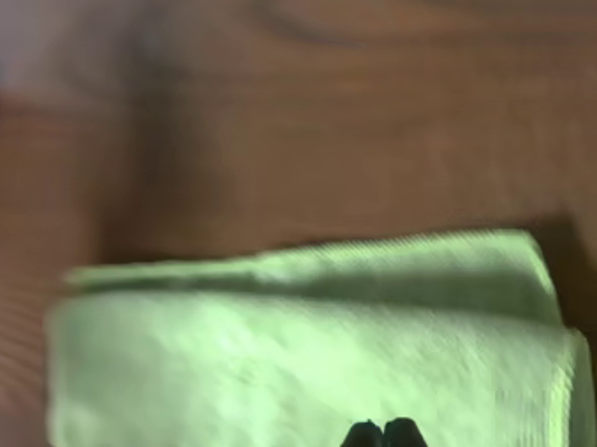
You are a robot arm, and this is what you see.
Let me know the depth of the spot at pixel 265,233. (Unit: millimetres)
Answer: 295 millimetres.
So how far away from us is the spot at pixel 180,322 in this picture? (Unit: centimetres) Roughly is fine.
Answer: 30 centimetres.
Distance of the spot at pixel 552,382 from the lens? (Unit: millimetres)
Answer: 168 millimetres.
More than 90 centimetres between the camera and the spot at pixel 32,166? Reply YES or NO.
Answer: NO.
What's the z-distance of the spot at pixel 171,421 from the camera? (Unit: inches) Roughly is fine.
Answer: 12 inches.
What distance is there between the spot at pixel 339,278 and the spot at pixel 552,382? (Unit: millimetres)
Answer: 112 millimetres.
